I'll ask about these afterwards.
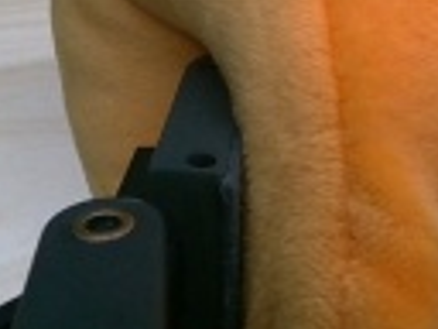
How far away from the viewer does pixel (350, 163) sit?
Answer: About 7.7 centimetres.
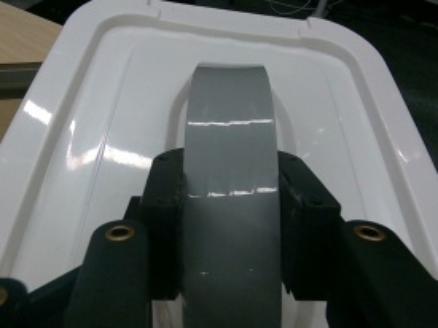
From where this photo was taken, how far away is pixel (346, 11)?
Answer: About 194.2 centimetres.
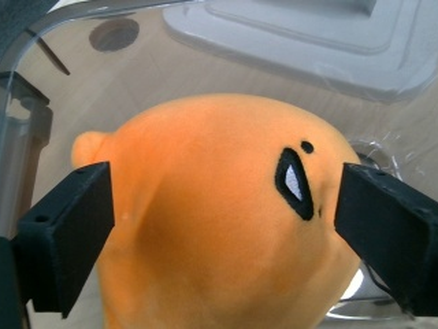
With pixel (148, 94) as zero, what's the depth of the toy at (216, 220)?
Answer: About -16.6 centimetres.
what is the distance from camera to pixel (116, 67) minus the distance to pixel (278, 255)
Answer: About 17.9 centimetres.
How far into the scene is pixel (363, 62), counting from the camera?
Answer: About 26.4 centimetres.
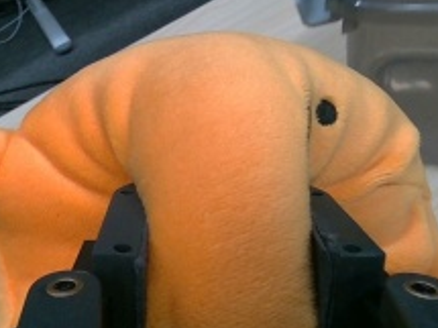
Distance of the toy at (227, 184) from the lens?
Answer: About 8.4 centimetres.
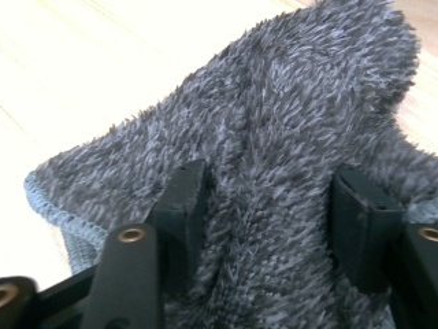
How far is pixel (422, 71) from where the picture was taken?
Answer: About 13.5 centimetres.
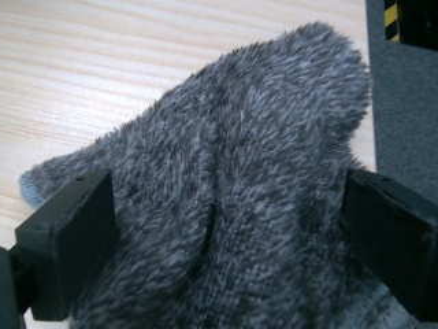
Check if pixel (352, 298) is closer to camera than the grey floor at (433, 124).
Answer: Yes.
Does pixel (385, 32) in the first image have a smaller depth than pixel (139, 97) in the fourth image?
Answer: Yes.
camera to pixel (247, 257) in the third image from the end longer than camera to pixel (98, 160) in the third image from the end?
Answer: No.
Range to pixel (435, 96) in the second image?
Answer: About 156.7 centimetres.
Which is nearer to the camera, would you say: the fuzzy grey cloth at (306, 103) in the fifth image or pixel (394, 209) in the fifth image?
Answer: Pixel (394, 209) in the fifth image.
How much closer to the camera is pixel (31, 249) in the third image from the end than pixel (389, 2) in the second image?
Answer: 181.8 centimetres.
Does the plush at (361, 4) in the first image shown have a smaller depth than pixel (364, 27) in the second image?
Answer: Yes.
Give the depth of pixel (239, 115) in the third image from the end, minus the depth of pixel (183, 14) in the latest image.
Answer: -9.5 centimetres.
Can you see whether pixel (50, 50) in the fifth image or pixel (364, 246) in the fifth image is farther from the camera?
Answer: Pixel (50, 50) in the fifth image.
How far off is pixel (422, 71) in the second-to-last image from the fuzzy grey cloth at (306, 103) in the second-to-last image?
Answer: About 8.0 centimetres.
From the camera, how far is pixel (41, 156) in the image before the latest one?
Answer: About 13.2 centimetres.
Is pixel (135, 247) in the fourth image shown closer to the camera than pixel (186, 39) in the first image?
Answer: Yes.
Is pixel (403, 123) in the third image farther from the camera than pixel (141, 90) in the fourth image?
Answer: Yes.
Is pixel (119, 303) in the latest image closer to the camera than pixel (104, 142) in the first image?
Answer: Yes.
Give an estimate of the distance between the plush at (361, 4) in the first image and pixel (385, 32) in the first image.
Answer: About 0.4 centimetres.
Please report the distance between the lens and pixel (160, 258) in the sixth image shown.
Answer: About 8.5 centimetres.
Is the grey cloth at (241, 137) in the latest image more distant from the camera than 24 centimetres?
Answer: No.
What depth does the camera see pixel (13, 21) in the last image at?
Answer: About 16.4 centimetres.
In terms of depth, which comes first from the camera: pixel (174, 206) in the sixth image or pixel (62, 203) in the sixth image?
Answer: Pixel (62, 203) in the sixth image.
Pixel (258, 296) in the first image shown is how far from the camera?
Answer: About 8.3 centimetres.
